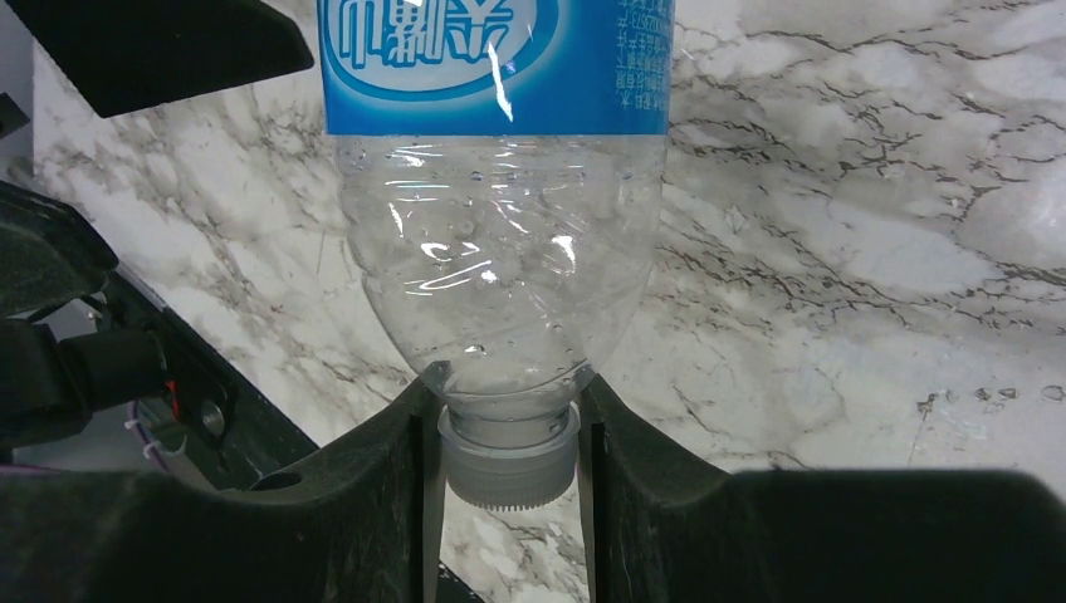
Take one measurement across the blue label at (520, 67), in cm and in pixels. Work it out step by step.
Actual size: about 5.5 cm
Edge pixels: (322, 67), (669, 67)
Apparent size = 669 - 322 = 347 px
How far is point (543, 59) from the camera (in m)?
0.076
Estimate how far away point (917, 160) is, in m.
0.189
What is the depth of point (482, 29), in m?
0.074
